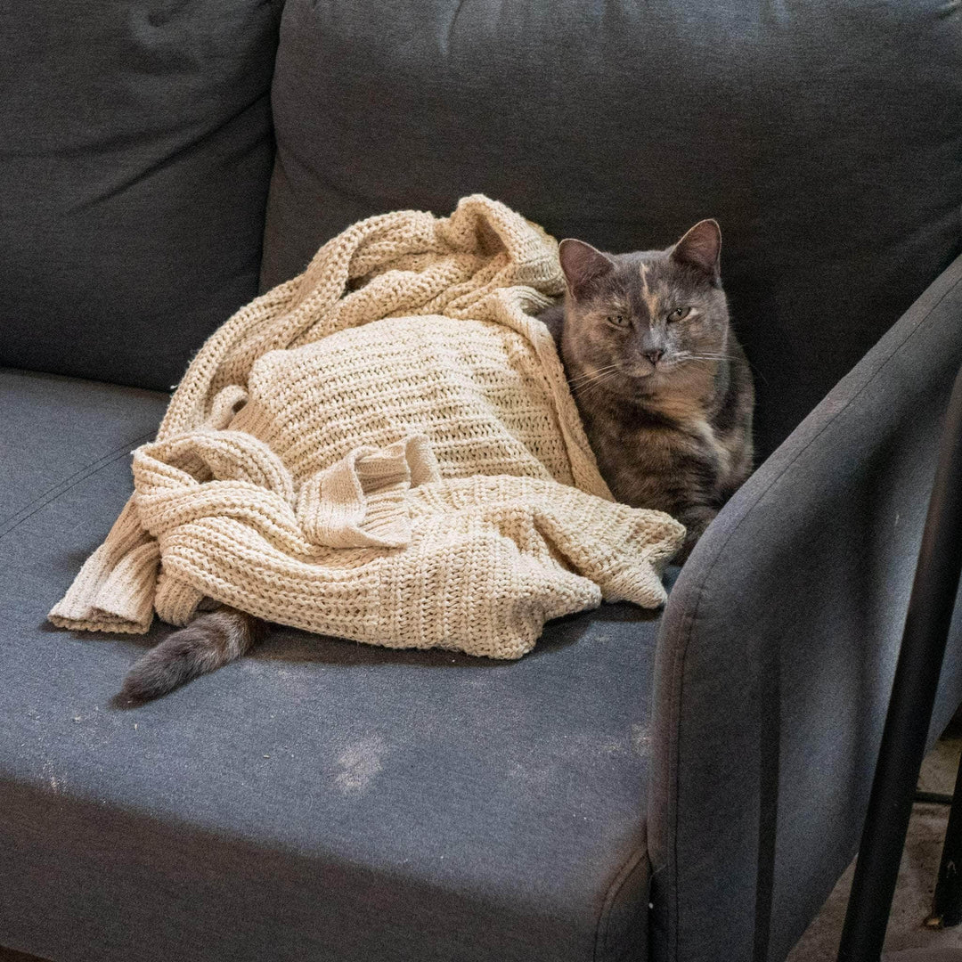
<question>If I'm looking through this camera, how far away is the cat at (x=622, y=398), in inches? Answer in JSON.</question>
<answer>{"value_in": 45.1}</answer>
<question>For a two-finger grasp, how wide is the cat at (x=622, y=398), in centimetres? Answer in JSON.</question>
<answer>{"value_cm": 18.6}</answer>
